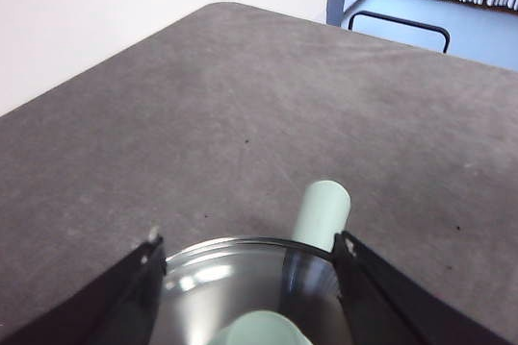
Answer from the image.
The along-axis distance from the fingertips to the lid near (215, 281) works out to 8.0 cm.
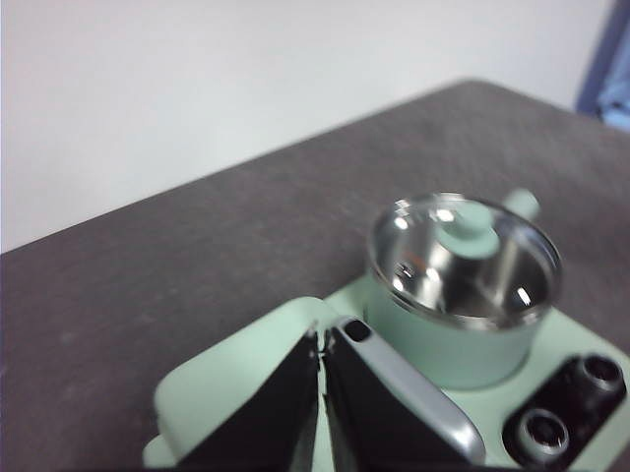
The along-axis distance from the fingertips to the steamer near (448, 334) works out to 17.5 cm.
